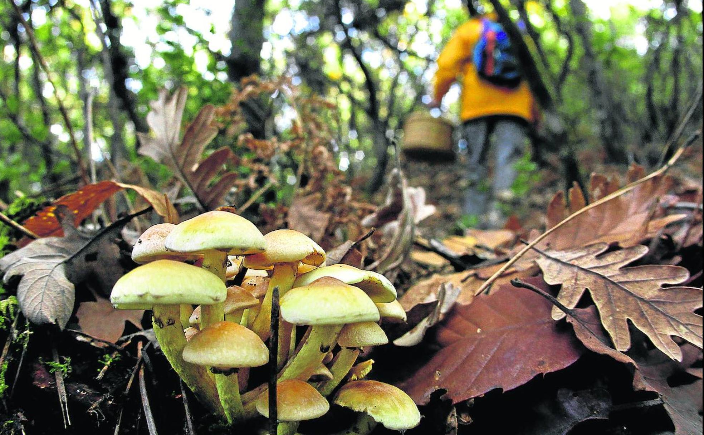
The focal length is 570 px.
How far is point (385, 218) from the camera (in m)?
1.76
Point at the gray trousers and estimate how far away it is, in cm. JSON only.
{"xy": [503, 169], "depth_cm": 375.7}
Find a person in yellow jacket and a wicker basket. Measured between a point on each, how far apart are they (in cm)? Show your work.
Person in yellow jacket: pixel (485, 120), depth ≈ 390.3 cm
Wicker basket: pixel (428, 138), depth ≈ 387.2 cm
Difference across the image ≈ 41.6 cm
Depth difference = 390.3 - 387.2 = 3.1 cm
Distance = sqrt(difference across the image^2 + depth difference^2) = sqrt(41.6^2 + 3.1^2) = 41.7 cm
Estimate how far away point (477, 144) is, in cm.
400.1
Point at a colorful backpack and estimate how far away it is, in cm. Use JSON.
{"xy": [496, 56], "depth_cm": 369.1}
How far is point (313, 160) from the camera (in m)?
1.85
